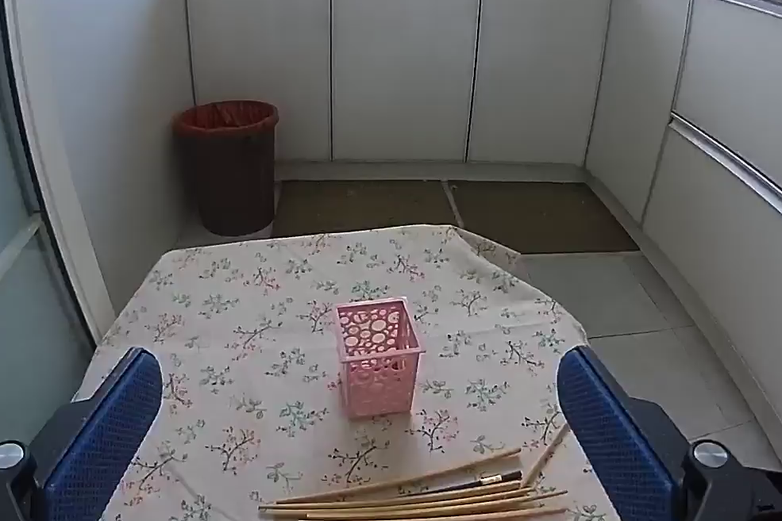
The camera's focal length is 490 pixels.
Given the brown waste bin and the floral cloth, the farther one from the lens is the brown waste bin.
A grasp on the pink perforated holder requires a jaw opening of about 7.3 cm.
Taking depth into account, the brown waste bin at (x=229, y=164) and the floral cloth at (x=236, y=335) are 63.8 cm apart.
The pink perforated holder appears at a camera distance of 44.0 cm.
